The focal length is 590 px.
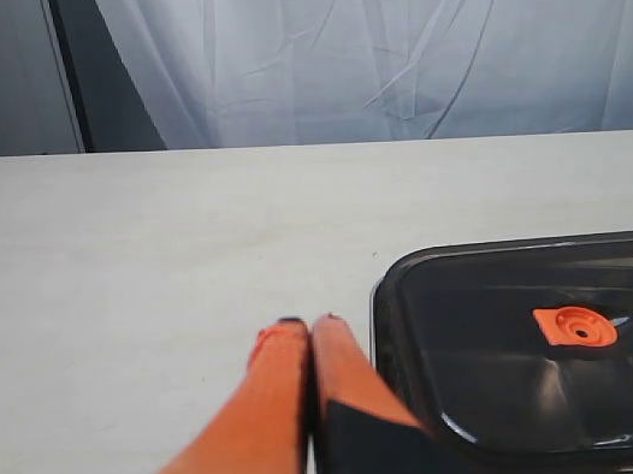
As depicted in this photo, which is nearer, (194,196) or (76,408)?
(76,408)

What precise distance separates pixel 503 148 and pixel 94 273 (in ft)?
1.502

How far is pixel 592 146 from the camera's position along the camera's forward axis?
677 mm

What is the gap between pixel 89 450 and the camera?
346 millimetres

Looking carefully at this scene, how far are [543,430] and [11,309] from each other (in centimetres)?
38.0

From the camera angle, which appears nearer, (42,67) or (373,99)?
(373,99)

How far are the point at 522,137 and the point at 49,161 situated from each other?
54.9 cm

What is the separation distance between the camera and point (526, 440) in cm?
26.3

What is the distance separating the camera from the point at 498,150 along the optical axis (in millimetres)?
671

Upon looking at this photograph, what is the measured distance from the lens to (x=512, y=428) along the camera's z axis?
10.56 inches

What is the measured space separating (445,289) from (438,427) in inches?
4.13

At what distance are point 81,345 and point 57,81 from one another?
725mm

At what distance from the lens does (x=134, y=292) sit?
1.523 feet

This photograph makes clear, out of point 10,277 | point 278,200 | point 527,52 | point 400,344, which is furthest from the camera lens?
point 527,52

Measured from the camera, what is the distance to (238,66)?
0.730m

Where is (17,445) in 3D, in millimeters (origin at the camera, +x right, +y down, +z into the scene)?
(-173, 120, 349)

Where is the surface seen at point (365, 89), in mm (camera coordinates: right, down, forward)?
(62, -189, 751)

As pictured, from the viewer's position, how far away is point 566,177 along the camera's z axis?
615 millimetres

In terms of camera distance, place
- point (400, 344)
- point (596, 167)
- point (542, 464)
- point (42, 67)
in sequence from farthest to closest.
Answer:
1. point (42, 67)
2. point (596, 167)
3. point (400, 344)
4. point (542, 464)

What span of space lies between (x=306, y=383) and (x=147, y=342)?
34.6cm

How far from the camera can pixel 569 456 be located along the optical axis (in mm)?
256

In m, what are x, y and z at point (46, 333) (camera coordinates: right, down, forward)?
(-0.194, 0.069, 0.428)

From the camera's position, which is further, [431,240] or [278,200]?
[278,200]
